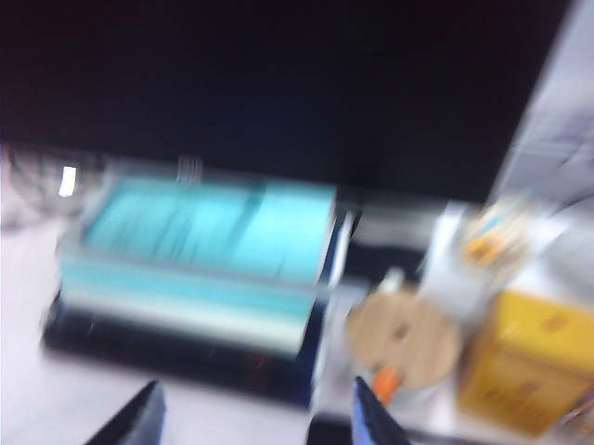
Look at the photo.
Which is nearer in depth, the point at (146, 195) or the point at (532, 400)? Return JSON.
Answer:
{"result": "point at (532, 400)"}
Which is nearer in depth, the cup at (403, 339) or the point at (566, 143)? Return JSON.
Answer:
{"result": "cup at (403, 339)"}
Which is nearer in depth, the point at (506, 64) or the point at (579, 324)? Return JSON.
Answer:
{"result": "point at (506, 64)"}
